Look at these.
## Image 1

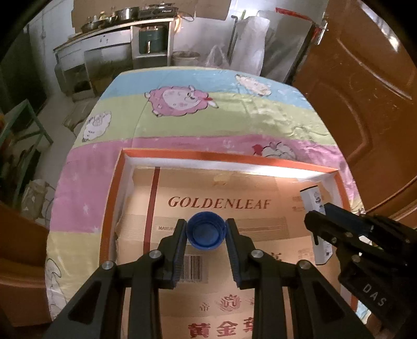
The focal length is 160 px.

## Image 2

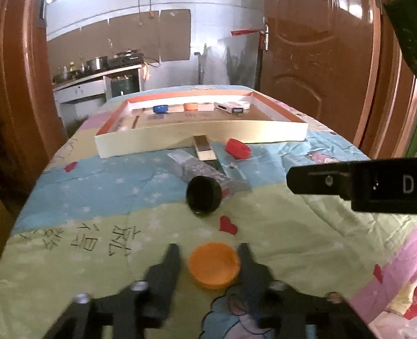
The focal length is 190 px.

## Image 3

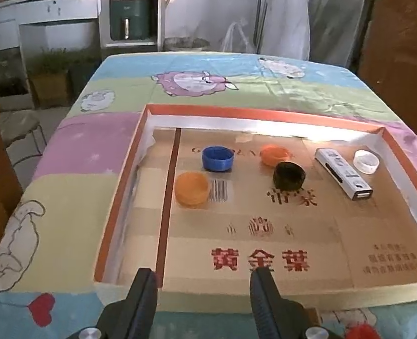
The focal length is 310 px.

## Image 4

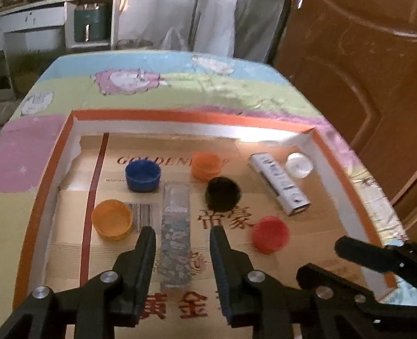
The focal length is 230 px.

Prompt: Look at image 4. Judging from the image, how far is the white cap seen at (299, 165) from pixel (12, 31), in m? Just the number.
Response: 1.899

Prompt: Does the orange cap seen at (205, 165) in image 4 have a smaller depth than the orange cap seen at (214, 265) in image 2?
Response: no

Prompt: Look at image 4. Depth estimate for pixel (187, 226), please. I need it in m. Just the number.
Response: 0.155

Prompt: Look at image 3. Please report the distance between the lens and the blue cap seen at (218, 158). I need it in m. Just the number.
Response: 0.298

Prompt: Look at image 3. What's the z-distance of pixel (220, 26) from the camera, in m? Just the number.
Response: 1.956

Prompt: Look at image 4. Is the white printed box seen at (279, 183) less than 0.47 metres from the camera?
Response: yes

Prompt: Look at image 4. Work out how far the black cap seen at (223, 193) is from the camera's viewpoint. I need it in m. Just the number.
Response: 0.191

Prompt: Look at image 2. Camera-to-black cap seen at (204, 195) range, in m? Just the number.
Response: 0.150

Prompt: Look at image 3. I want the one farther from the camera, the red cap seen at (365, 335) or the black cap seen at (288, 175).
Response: black cap

